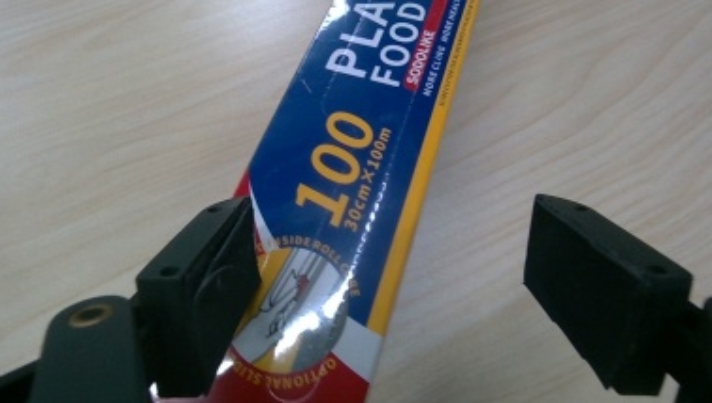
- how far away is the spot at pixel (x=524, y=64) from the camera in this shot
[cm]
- Roughly 21 cm.
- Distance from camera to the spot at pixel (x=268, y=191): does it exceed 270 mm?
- No.
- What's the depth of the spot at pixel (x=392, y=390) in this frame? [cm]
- Roughly 14 cm.
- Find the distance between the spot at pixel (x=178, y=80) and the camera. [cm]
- Roughly 19 cm.
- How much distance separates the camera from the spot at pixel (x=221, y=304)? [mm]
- Roughly 72 mm.
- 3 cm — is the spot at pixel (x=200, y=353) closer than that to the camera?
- No.
